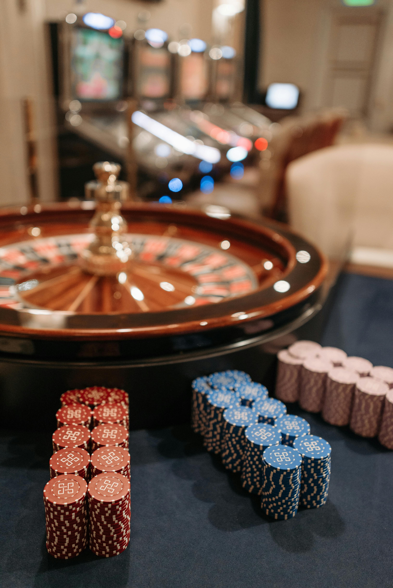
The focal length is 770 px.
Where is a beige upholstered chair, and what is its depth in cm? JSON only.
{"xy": [290, 150], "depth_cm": 349.4}
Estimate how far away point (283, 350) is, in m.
1.644
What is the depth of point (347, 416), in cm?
159.7
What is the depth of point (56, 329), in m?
1.512
